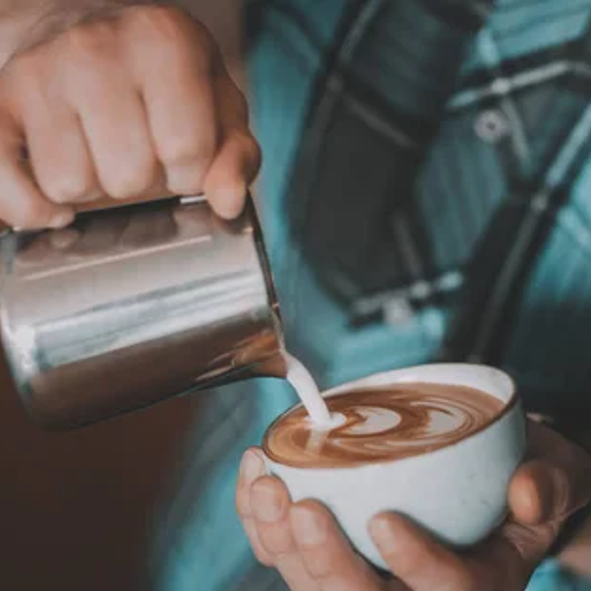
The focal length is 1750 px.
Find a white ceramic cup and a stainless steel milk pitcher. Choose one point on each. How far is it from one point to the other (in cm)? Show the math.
White ceramic cup: pixel (427, 476), depth ≈ 62.6 cm
Stainless steel milk pitcher: pixel (135, 308), depth ≈ 64.9 cm
Offset across the image ≈ 12.3 cm
Depth offset = 64.9 - 62.6 = 2.3 cm
Distance = √(offset across the image² + depth offset²) = √(12.3² + 2.3²) = 12.5 cm
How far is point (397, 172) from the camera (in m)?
0.89
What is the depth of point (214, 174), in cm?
64.6
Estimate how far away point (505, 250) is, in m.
0.86
